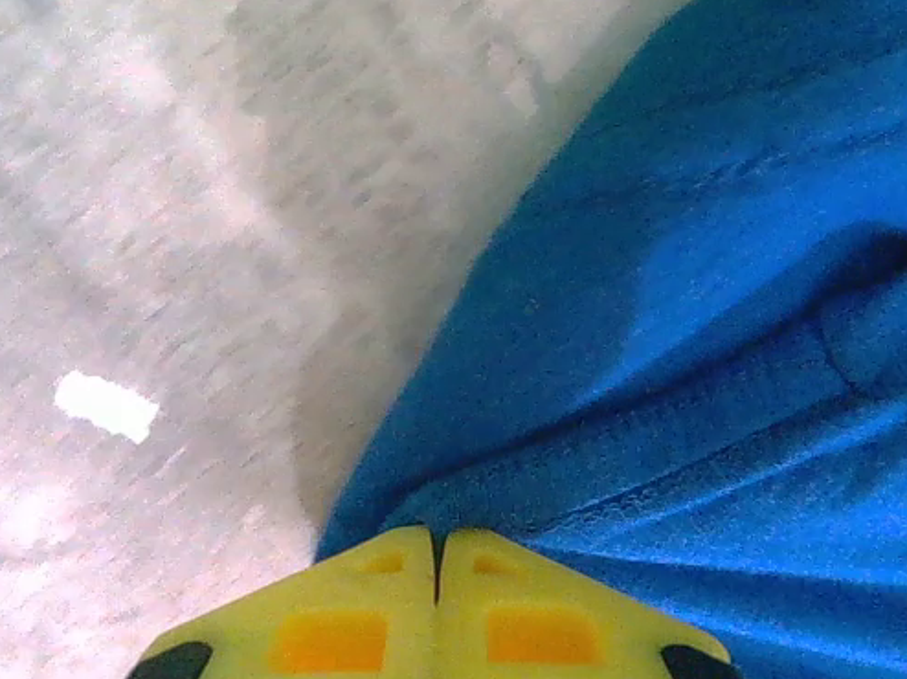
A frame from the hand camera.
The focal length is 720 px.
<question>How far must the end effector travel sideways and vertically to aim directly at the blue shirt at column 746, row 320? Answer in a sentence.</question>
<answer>Pointing the fingers straight at the blue shirt at column 746, row 320 calls for a shift of 1.5 inches right and 1.2 inches up.</answer>
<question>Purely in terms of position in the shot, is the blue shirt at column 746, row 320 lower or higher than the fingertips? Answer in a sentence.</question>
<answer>In the shot, the blue shirt at column 746, row 320 appears higher than the fingertips.</answer>
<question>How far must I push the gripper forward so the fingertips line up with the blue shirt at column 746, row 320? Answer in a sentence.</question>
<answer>The approach-axis offset between the TCP and the blue shirt at column 746, row 320 is 0.4 inches.</answer>
